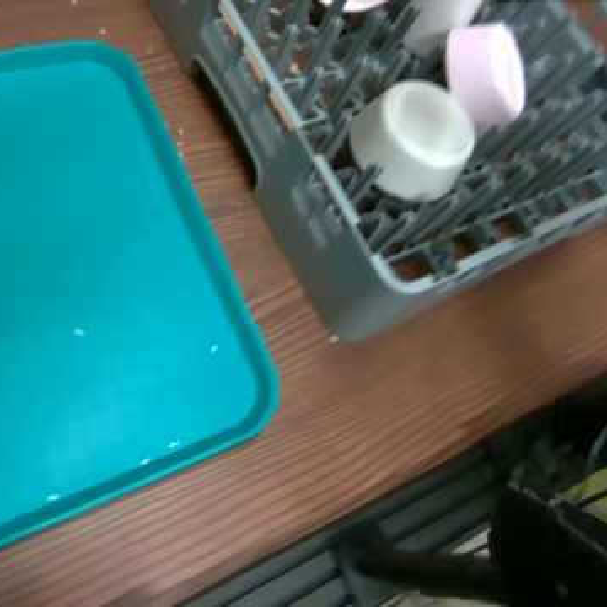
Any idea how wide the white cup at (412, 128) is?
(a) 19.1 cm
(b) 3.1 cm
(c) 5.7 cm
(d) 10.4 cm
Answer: d
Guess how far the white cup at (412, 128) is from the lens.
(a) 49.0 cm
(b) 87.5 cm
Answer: a
